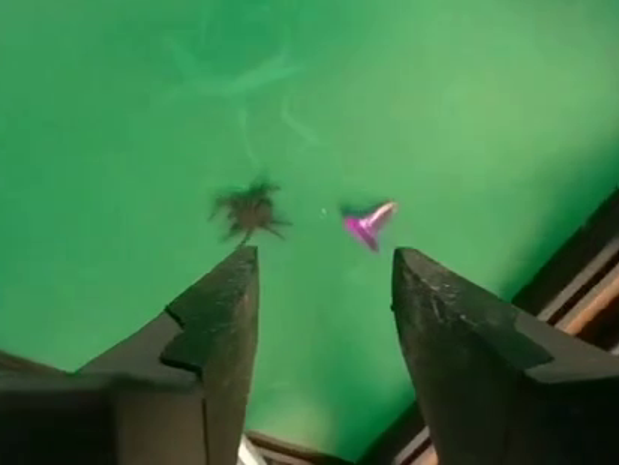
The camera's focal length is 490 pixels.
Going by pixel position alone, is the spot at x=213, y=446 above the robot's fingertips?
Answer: No.
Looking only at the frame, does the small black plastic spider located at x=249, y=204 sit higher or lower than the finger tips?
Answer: In the frame, the small black plastic spider located at x=249, y=204 appears higher than the finger tips.
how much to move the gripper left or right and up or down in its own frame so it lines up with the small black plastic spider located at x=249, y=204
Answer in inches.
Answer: Move the gripper 1.1 inches left and 0.8 inches down.
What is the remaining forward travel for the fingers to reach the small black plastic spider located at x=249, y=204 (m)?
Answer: About 0.094 metres.
